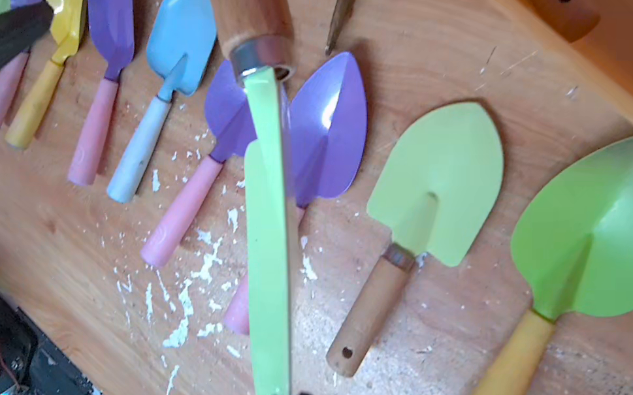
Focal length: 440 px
### How far away from the viewer does the surface at <149, 173> sit?
(A) 20 cm
(B) 42 cm
(C) 10 cm
B

### Find which of the surface at <119, 260> and the surface at <461, 185> lies farther from the camera.
(A) the surface at <119, 260>
(B) the surface at <461, 185>
A

### Tell me the distance from the camera to the surface at <451, 309>.
(A) 5 cm
(B) 31 cm
(C) 10 cm
(D) 17 cm
B

### For the surface at <93, 305> and the surface at <320, 8>, whose distance to the camera is larger?
(A) the surface at <320, 8>
(B) the surface at <93, 305>
B

### Depth reading at the surface at <361, 53>?
(A) 32 cm
(B) 8 cm
(C) 12 cm
(D) 20 cm
A

### Any idea how far the surface at <119, 260> is from the surface at <93, 305>?
(A) 7 cm
(B) 12 cm
(C) 4 cm
A

### How far would I have to move to get from the surface at <361, 53> to the surface at <461, 185> in a straight line?
(A) 24 cm
(B) 11 cm
B

